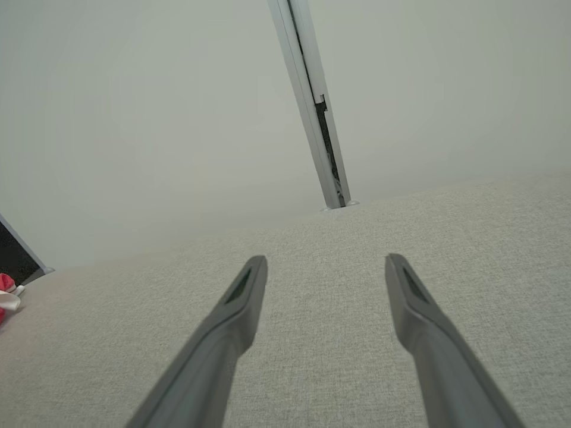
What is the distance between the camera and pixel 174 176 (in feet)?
2.498

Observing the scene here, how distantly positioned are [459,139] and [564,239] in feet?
1.327

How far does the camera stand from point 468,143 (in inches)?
23.08

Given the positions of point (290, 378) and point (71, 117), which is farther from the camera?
point (71, 117)

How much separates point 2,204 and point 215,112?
746 millimetres

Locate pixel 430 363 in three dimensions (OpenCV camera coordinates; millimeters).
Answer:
(35, 36, 67)

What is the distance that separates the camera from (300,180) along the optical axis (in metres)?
0.703

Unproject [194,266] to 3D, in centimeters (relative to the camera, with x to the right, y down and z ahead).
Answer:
(-12.0, 6.9, 40.8)

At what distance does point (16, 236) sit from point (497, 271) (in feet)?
4.063

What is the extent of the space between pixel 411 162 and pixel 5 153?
1028 mm

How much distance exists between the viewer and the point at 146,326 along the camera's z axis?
1.052 ft

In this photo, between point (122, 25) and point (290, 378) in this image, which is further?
point (122, 25)

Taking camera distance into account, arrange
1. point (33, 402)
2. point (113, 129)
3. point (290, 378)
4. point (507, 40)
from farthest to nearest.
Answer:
point (113, 129) → point (507, 40) → point (33, 402) → point (290, 378)

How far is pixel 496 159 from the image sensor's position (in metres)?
0.588

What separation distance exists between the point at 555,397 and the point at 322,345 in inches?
5.87

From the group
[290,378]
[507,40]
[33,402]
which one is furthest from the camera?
[507,40]

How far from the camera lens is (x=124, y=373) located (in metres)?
0.272

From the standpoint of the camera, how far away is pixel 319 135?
0.643m

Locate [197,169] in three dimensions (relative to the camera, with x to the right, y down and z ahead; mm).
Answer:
(-212, -109, 740)

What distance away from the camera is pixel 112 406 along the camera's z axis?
24.4 centimetres

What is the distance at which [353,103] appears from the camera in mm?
598

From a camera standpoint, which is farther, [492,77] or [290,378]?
[492,77]

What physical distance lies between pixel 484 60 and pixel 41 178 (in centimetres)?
109.1
